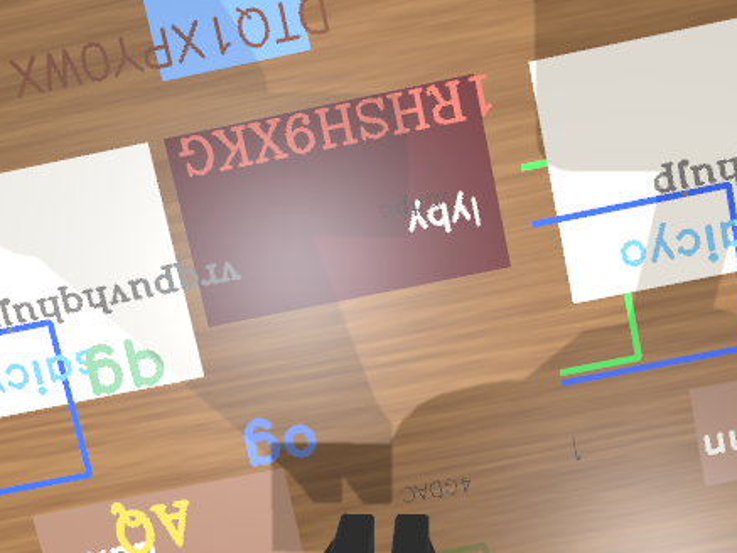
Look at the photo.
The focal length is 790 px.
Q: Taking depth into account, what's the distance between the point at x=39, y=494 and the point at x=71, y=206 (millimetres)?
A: 71 mm.
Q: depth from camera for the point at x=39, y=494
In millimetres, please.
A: 200 mm.
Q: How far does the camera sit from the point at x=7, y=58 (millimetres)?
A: 189 mm.
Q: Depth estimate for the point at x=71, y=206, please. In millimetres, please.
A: 191 mm.
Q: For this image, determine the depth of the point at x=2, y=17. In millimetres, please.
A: 188 mm.
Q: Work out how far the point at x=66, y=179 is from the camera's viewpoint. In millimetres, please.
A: 190 mm.
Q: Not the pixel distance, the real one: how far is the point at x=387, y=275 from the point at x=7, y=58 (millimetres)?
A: 100 mm.
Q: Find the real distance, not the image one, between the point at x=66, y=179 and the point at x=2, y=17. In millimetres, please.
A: 39 mm.
